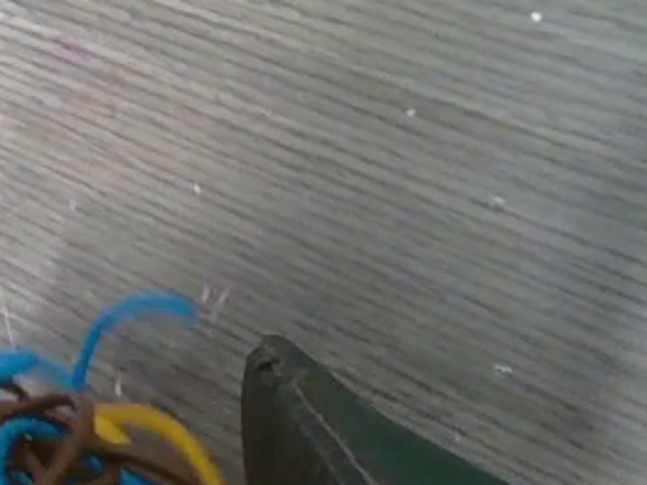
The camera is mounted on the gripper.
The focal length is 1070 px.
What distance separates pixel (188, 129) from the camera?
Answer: 173 millimeters
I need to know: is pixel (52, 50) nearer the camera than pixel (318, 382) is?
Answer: no
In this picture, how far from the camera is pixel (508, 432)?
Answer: 157 millimeters
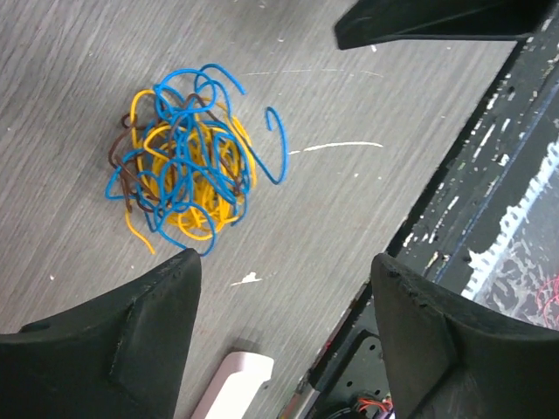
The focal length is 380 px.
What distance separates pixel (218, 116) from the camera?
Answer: 241 millimeters
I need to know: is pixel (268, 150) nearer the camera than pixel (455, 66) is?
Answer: yes
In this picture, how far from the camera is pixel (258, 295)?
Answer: 292 millimeters
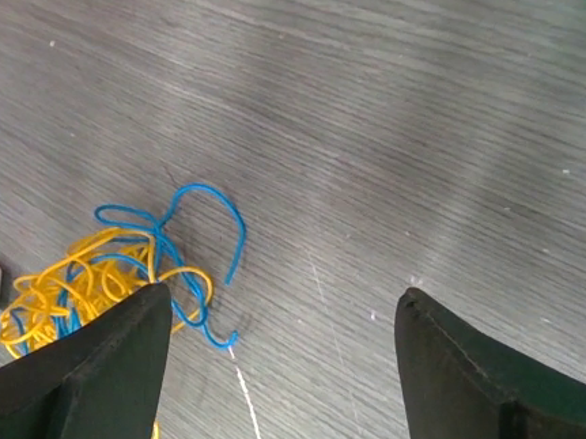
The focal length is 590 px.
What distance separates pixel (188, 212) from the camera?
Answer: 263 millimeters
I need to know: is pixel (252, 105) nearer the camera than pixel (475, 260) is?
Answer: no
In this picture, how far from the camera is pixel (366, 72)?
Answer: 210 millimeters
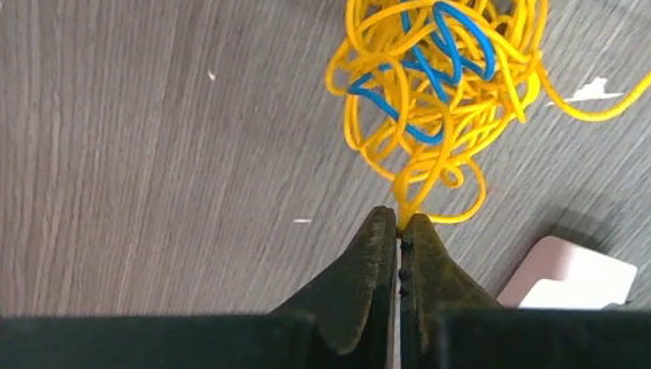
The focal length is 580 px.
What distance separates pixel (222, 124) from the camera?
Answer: 217 millimeters
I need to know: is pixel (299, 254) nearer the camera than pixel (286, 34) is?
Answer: no
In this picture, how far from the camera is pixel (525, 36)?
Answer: 152 millimeters
